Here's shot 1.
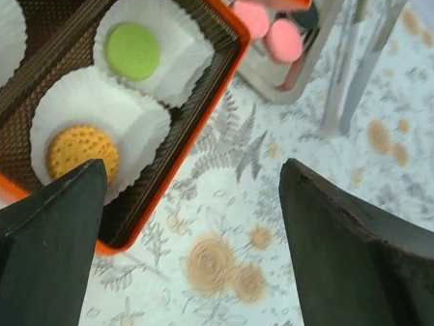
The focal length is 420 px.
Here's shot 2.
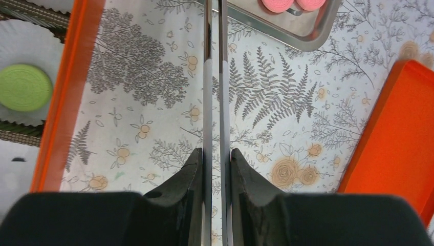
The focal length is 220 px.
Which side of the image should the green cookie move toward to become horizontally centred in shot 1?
Right.
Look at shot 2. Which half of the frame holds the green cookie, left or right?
Left.
